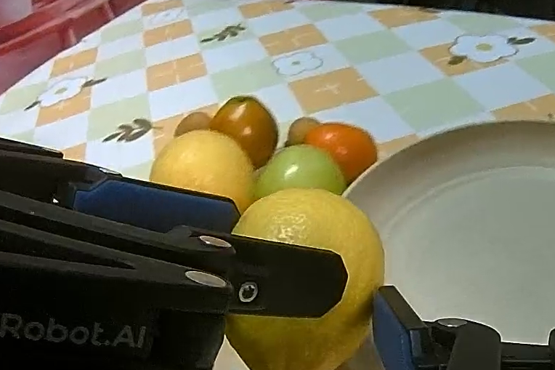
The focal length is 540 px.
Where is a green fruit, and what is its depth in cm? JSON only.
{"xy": [301, 165], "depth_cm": 26.4}
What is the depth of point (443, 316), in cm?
22.2
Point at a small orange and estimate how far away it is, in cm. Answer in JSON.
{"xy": [349, 145], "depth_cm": 29.1}
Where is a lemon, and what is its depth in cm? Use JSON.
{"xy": [208, 162], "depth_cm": 26.4}
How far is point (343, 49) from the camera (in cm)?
45.3
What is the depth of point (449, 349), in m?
0.100
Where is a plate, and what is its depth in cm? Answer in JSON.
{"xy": [523, 227], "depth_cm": 24.9}
